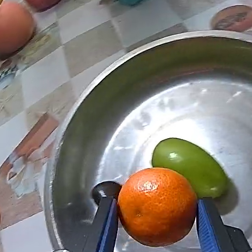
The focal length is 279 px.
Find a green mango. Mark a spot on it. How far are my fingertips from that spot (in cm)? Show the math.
Where the fingertips would meet: at (156, 210), depth ≈ 12.9 cm
Green mango: at (191, 169), depth ≈ 18.2 cm
Forward = object depth − fingertip depth = 18.2 − 12.9 = 5.3 cm
Right of the fingertips ≈ 2.4 cm
Down from the fingertips ≈ -1.3 cm
Total distance = √(forward² + right² + down²) = √(5.3² + 2.4² + (-1.3)²) = 6.0 cm
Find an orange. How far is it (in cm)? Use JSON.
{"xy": [158, 212], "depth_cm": 11.0}
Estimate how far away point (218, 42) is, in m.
0.216
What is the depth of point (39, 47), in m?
0.333
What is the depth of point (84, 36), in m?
0.311
